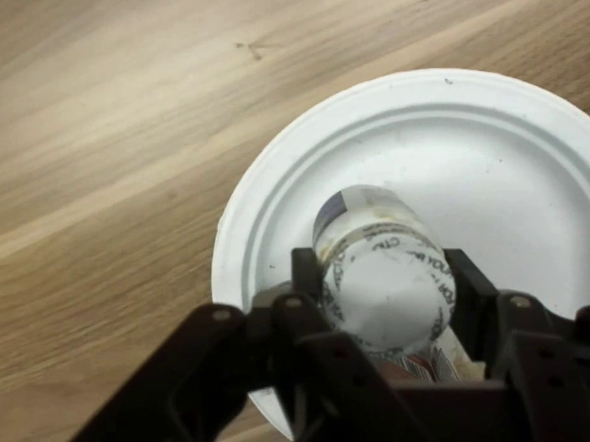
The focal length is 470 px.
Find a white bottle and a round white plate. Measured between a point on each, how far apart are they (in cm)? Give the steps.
White bottle: at (389, 291), depth ≈ 14.2 cm
Round white plate: at (512, 172), depth ≈ 23.8 cm
Difference in the image plane ≈ 9.3 cm
Depth difference = 23.8 - 14.2 = 9.6 cm
Total distance = sqrt(difference in the image plane^2 + depth difference^2) = sqrt(9.3^2 + 9.6^2) = 13.4 cm
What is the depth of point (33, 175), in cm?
26.4
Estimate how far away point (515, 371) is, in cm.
9.3
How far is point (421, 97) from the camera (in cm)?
21.7
